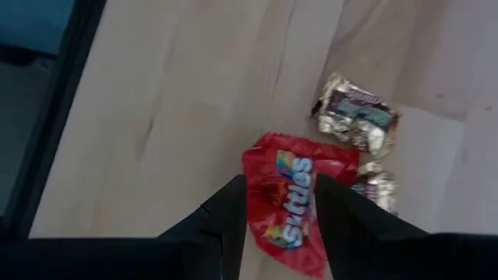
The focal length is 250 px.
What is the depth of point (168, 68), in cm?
16.1
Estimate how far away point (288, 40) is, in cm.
15.7
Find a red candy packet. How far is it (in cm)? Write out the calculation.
Position in the image: (289, 204)
Endpoints: (270, 255), (307, 139)
Apparent size = √((307 − 270)² + (255 − 139)²) = 122 px
True size ≈ 6.9 cm
Distance = focal length × true size / apparent size = 250 × 6.9 / 122 = 14.1 cm
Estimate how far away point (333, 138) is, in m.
0.153
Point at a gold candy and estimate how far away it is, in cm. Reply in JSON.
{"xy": [355, 113], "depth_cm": 14.4}
